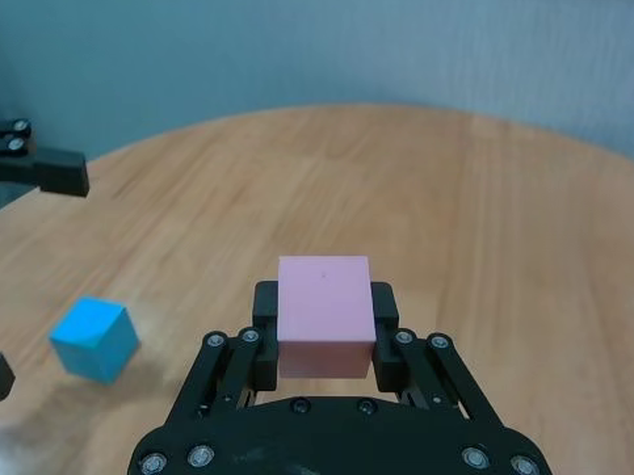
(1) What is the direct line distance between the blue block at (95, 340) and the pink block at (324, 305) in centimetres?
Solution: Looks like 17.0 cm.
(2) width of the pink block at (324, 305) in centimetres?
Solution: It measures about 2.7 cm.
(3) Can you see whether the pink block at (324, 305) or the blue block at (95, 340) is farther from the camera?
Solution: The blue block is further away.
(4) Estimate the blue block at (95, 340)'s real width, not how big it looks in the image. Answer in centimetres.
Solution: I'd estimate 4.3 cm.
